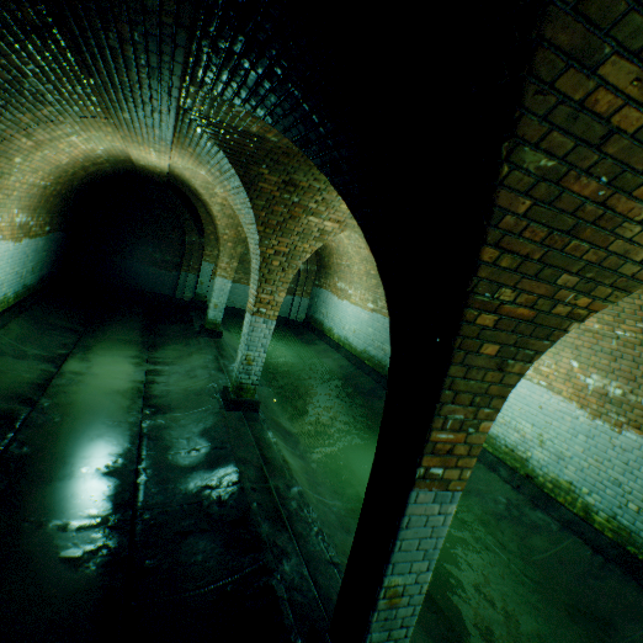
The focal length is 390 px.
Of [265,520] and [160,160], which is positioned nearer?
[265,520]

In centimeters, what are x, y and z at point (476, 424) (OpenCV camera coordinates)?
(104, 69, 269)

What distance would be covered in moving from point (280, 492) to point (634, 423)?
524 cm

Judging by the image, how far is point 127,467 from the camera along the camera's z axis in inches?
228

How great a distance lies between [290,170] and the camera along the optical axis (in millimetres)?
5440

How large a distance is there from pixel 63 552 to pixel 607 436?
7.40 metres

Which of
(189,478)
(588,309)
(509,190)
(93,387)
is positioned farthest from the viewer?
(93,387)

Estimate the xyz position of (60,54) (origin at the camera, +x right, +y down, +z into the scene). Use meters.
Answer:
(-2.38, -2.44, 3.49)

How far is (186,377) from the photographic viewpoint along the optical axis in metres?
8.98

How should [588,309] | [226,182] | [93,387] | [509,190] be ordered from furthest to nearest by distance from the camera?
[93,387] > [226,182] > [588,309] > [509,190]

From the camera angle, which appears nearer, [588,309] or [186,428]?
[588,309]

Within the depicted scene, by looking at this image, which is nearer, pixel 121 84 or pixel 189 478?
pixel 121 84

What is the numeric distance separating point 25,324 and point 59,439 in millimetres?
4706

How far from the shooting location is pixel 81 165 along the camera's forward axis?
939 cm

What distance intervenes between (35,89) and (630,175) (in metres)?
5.59

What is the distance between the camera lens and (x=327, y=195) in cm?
596

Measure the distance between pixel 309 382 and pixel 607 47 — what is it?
1095cm

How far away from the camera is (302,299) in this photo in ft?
58.7

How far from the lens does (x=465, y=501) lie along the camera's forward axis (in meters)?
7.07

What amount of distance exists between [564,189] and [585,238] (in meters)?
0.42

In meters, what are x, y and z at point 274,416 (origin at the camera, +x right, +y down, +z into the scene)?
(-0.96, 1.92, 8.08)

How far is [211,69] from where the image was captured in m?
2.98

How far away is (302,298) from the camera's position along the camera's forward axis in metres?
17.9
